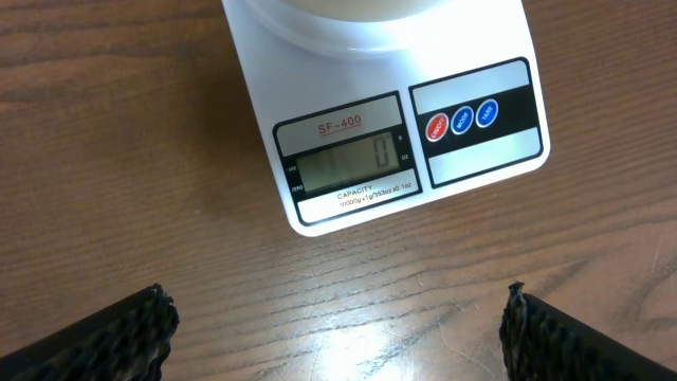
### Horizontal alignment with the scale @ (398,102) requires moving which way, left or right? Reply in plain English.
Looks like right.

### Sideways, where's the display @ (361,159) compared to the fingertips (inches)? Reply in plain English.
Something like 0.4 inches right.

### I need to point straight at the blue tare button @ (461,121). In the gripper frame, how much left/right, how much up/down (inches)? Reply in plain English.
It's 2.6 inches right and 1.0 inches up.

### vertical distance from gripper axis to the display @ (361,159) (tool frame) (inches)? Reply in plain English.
Approximately 0.3 inches up.

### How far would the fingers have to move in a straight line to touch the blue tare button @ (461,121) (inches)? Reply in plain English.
I'd put it at 5.2 inches.

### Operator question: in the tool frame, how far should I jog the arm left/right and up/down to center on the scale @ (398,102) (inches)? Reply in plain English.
It's 1.2 inches right and 1.4 inches up.

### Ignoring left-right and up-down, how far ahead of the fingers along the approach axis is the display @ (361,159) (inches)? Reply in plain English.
3.9 inches.

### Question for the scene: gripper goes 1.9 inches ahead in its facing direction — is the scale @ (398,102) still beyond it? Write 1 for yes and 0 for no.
1

